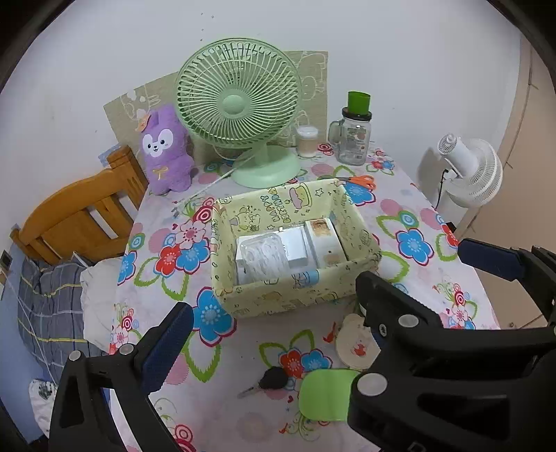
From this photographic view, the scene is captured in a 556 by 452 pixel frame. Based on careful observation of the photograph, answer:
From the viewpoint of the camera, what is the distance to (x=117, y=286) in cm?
33.6

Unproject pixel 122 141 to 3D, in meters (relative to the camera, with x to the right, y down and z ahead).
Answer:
(-0.443, -0.285, 0.426)

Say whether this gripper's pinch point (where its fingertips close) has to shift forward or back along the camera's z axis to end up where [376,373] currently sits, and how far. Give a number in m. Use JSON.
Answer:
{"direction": "back", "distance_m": 0.088}

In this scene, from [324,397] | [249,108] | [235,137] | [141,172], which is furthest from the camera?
[141,172]

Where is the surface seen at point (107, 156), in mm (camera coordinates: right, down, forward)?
(-483, -241, 413)

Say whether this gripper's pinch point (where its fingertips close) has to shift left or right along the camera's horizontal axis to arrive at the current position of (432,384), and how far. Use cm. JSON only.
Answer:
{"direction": "right", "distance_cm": 3.8}

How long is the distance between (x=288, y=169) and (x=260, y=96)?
0.220 meters

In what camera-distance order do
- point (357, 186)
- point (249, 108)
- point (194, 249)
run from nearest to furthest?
point (249, 108), point (194, 249), point (357, 186)

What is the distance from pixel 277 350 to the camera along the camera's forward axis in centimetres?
26.3

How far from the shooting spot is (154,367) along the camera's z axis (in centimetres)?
6.6

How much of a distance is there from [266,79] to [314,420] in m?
0.466

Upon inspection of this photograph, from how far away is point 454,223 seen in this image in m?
1.154

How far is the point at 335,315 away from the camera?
287 mm

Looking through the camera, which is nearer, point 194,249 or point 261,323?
point 261,323

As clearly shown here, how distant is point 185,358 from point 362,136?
55.9 cm

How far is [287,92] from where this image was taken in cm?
27.9

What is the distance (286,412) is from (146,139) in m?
0.604

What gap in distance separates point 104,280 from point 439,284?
74.3 centimetres

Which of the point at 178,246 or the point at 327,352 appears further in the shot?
the point at 178,246

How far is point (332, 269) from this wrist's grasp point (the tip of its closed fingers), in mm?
107

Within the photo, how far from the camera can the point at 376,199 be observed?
420mm

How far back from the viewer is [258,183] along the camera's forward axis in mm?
465

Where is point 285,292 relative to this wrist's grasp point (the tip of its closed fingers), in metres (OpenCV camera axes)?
(0.006, 0.019, 0.098)

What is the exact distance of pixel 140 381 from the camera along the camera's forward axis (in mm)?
57

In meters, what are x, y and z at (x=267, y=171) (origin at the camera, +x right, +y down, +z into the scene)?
(-0.029, -0.163, 0.468)

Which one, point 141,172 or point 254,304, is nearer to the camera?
point 254,304

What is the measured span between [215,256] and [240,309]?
73mm
